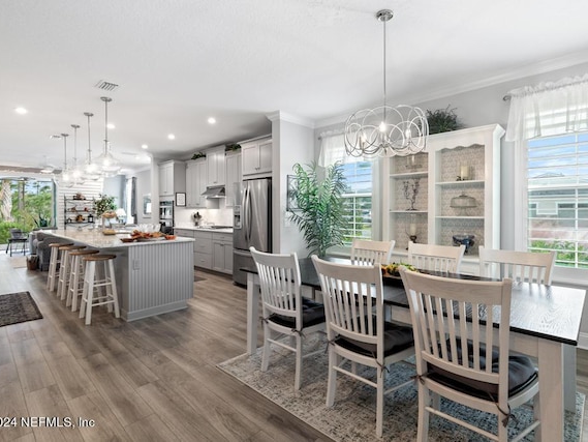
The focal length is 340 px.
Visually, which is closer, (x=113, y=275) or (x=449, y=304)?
(x=449, y=304)

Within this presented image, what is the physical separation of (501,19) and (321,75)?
165 cm

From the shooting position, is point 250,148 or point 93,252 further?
point 250,148

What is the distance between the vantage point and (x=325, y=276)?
206cm

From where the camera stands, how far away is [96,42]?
2885 mm

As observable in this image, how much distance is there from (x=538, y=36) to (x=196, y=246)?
255 inches

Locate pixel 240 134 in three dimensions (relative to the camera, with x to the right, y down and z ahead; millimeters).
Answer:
(-975, -1588, 6223)

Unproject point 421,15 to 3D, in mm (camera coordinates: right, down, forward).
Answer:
(931, -1503, 2434)

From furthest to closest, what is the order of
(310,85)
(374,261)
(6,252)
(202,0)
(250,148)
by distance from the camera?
(6,252), (250,148), (310,85), (374,261), (202,0)

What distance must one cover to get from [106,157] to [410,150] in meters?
3.81

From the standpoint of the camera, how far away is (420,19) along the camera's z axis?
2488mm

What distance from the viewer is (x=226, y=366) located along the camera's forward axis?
9.04 feet

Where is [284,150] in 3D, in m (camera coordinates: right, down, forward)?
(-0.13, -1.02, 4.92)

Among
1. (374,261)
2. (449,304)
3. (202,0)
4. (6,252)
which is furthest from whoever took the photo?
(6,252)

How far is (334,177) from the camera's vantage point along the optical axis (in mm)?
4945

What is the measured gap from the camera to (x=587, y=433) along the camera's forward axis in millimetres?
1871

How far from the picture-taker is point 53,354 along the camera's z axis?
303 centimetres

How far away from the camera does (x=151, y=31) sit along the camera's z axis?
2.71m

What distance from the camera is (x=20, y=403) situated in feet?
7.49

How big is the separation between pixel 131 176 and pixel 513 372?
11969mm

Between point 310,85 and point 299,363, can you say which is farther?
point 310,85

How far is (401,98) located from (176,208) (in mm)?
5800

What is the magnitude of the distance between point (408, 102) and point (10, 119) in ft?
19.0
